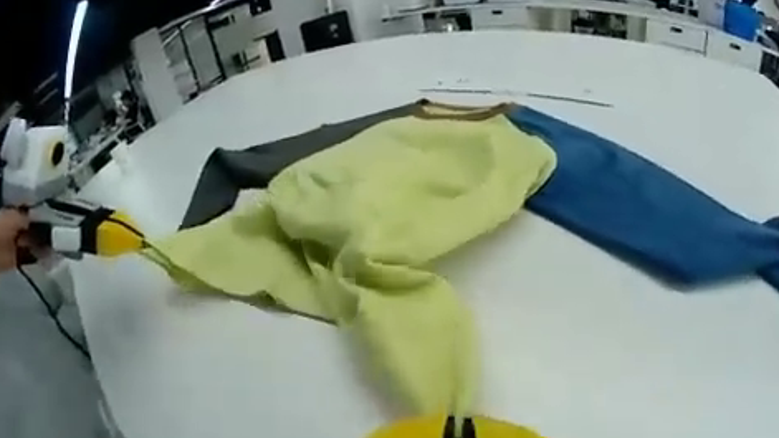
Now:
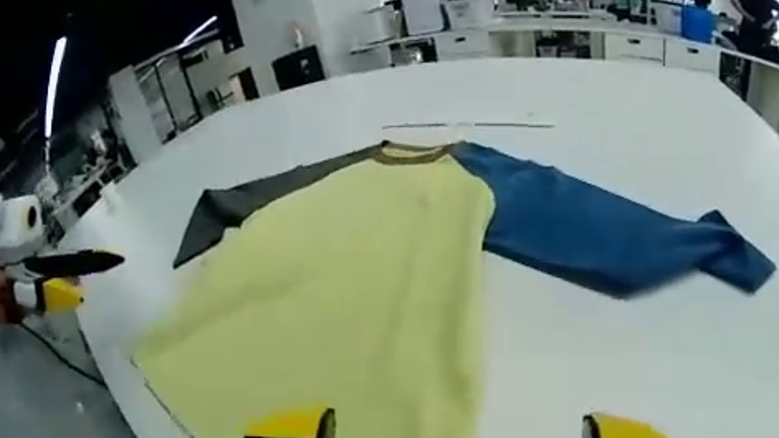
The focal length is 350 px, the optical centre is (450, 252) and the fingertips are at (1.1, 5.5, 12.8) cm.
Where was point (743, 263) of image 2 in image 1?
out of view
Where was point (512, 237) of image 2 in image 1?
[569, 205]
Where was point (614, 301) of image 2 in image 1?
[670, 291]
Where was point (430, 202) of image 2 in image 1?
[481, 159]
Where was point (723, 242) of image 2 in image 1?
out of view
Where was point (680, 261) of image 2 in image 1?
[742, 262]
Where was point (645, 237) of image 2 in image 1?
[708, 229]
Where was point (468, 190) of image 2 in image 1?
[525, 151]
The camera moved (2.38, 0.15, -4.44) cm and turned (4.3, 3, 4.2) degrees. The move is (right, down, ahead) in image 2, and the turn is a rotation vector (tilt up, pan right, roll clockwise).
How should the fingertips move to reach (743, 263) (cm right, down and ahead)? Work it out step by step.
In image 1: out of view, so can't triangulate
Depth by eye: about 21.2 cm
Right of the camera: about 23.9 cm
Down from the camera: about 0.9 cm
Offset = (right, down, depth) - fingertips = (23.9, 0.9, 21.2) - (1.1, 5.5, 12.8) = (22.8, -4.6, 8.4) cm
Would the fingertips close on that exact spot? no
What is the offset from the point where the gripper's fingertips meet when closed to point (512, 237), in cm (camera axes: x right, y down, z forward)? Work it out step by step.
In image 1: (569, 205)
Lens distortion: too large to triangulate
Depth by eye: about 28.7 cm
Right of the camera = (x - centre x) * depth / focal length = (512 - 450) * 28.7 / 350 = 5.1 cm
Down from the camera = (y - centre y) * depth / focal length = (237 - 252) * 28.7 / 350 = -1.2 cm
Offset = (right, down, depth) - fingertips = (5.1, -1.2, 28.7) - (1.1, 5.5, 12.8) = (4.0, -6.7, 15.9) cm
Would the fingertips close on that exact spot? no
